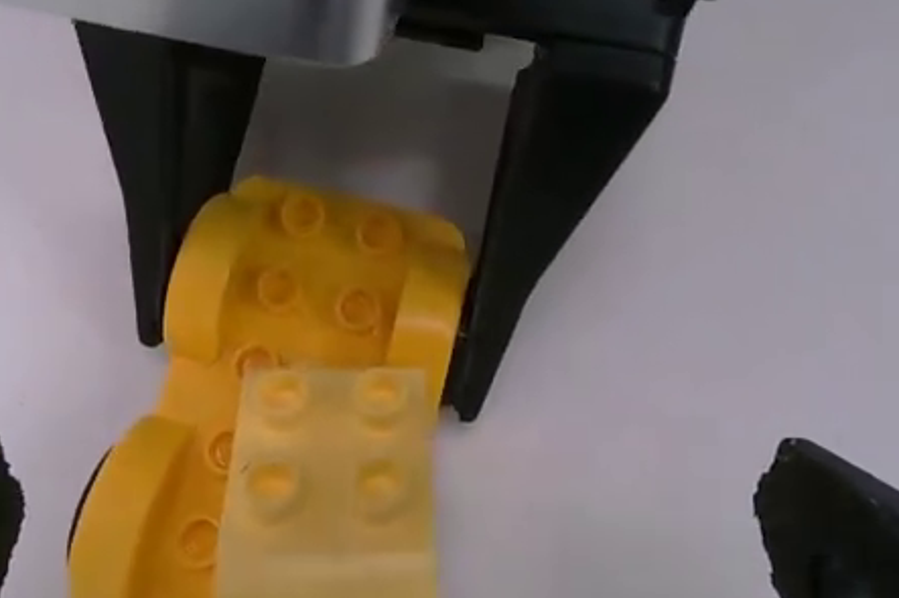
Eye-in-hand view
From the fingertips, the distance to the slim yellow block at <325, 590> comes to 4 centimetres.
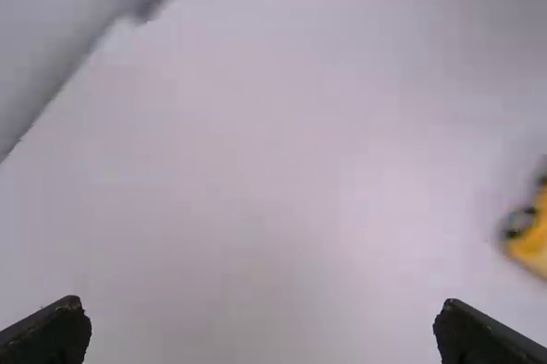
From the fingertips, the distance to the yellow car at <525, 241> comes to 24 centimetres.
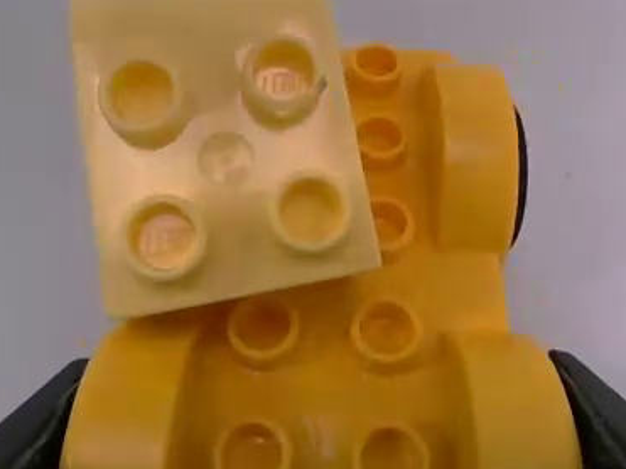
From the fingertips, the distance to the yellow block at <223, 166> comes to 4 centimetres.
